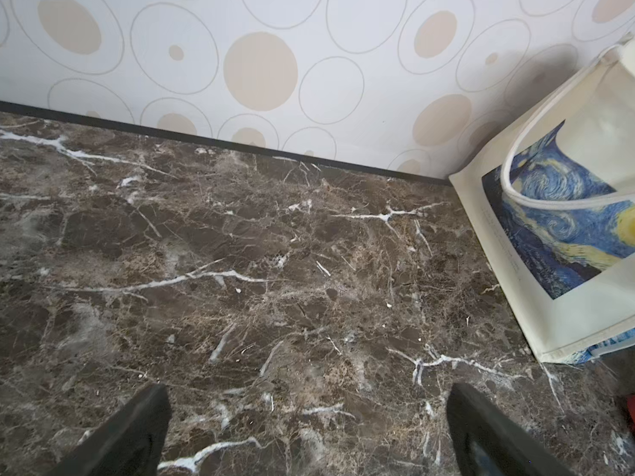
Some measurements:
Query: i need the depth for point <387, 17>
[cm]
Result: Depth: 38.0 cm.
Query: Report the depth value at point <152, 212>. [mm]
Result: It's about 344 mm away.
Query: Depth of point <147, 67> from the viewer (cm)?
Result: The camera is 37.0 cm from point <147, 67>.
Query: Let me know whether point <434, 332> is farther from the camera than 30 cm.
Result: Yes
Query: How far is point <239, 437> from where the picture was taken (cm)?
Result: About 26.6 cm from the camera.
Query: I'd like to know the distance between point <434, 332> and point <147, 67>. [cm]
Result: That's roughly 51.5 cm.
